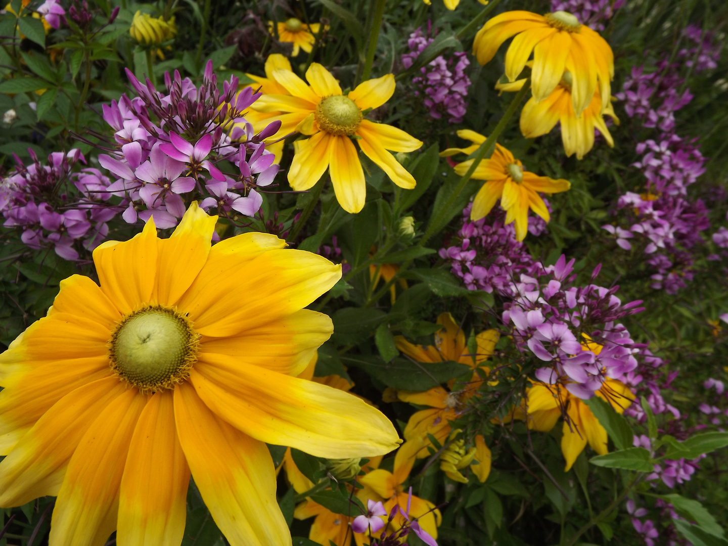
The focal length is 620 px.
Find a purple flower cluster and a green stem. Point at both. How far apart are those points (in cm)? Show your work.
Purple flower cluster: pixel (186, 150), depth ≈ 26.3 cm
Green stem: pixel (476, 161), depth ≈ 38.1 cm
Gap across the image ≈ 14.6 cm
Depth gap = 38.1 - 26.3 = 11.8 cm
Total distance = sqrt(gap across the image^2 + depth gap^2) = sqrt(14.6^2 + 11.8^2) = 18.8 cm
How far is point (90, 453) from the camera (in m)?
0.230
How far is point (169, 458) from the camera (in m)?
0.233
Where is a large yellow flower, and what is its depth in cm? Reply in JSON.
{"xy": [337, 132], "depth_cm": 33.3}
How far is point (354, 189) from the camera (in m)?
0.314
